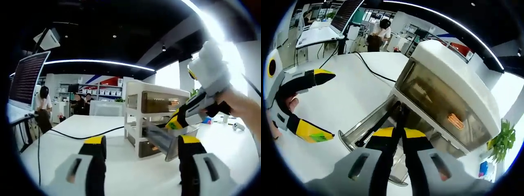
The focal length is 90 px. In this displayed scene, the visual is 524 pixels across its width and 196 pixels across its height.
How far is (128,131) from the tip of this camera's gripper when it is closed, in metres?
0.206

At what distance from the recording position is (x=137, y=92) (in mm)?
246

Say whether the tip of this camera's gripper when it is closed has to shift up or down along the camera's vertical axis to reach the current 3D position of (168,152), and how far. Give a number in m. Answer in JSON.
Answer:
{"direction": "down", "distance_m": 0.044}

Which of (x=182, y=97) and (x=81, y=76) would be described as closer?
(x=182, y=97)

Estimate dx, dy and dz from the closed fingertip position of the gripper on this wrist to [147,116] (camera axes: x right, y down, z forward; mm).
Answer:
(26, -8, 104)

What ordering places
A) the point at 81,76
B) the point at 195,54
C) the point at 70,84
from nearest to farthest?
the point at 195,54 → the point at 70,84 → the point at 81,76

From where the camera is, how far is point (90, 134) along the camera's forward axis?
1.187 ft

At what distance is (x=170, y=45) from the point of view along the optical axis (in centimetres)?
218.8

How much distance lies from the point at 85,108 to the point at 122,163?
3597 mm

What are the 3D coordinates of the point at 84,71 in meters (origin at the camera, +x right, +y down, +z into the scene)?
(-3.344, -1.806, 4.298)

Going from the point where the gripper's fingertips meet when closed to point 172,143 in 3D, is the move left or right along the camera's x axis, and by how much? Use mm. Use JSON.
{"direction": "right", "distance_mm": 62}

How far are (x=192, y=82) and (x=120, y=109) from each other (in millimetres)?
2333

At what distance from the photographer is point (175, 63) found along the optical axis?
9.802ft

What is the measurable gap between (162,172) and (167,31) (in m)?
2.548

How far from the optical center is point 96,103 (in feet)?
3.072

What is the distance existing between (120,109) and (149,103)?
0.879 meters

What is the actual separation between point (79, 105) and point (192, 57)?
4704 millimetres

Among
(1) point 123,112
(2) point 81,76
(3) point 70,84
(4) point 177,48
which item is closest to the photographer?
(1) point 123,112

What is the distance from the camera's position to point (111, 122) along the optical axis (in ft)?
2.183

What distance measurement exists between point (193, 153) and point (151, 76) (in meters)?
5.081

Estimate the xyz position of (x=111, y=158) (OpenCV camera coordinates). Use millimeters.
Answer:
(-85, 178, 210)

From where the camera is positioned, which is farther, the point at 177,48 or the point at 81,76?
the point at 81,76

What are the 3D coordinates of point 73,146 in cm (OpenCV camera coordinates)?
(-23.9, 16.8, 21.1)

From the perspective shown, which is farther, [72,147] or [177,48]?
[177,48]

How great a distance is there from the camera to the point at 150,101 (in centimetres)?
23.4

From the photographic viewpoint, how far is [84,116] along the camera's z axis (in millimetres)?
743

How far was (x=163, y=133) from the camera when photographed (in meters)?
0.163
